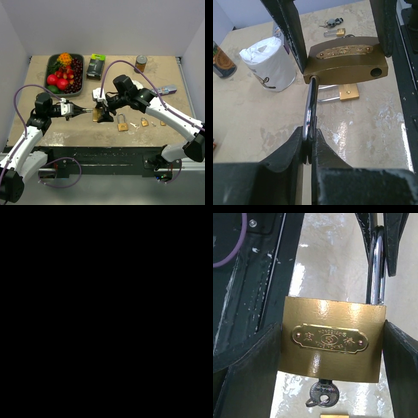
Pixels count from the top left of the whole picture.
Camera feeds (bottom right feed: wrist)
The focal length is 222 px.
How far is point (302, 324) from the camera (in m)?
0.141
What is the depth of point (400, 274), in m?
0.397
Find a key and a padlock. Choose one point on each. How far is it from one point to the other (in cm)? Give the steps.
Key: pixel (321, 393), depth ≈ 14.5 cm
Padlock: pixel (332, 339), depth ≈ 13.9 cm
Gap in the image plane ≈ 3.8 cm
Depth gap = 14.5 - 13.9 = 0.6 cm
Total distance = √(gap in the image plane² + depth gap²) = √(3.8² + 0.6²) = 3.8 cm
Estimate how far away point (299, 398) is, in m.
0.357
